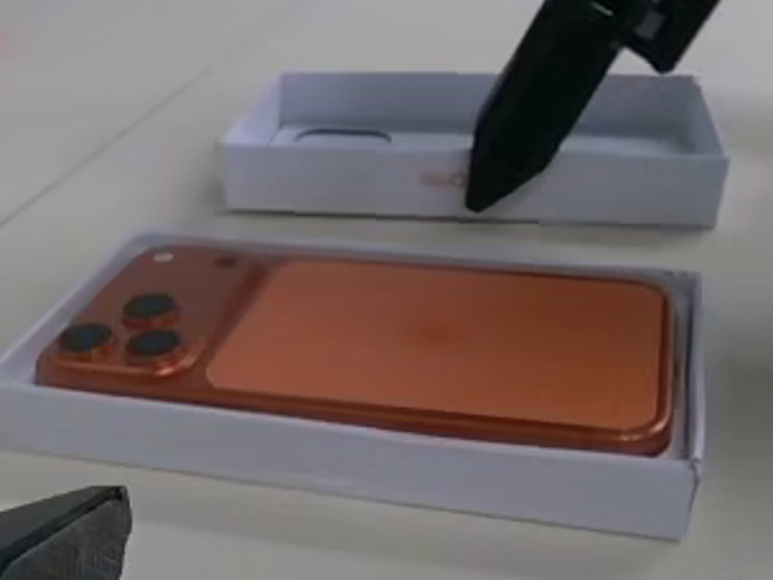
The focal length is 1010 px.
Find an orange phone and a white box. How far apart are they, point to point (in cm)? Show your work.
Orange phone: pixel (430, 349), depth ≈ 25.6 cm
White box: pixel (611, 492), depth ≈ 21.9 cm
Difference across the image ≈ 5.1 cm
Depth difference = 25.6 − 21.9 = 3.7 cm
Total distance = √(difference across the image² + depth difference²) = √(5.1² + 3.7²) = 6.3 cm
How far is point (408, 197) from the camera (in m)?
0.360
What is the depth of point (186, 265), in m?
0.298
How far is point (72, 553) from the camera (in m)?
0.088
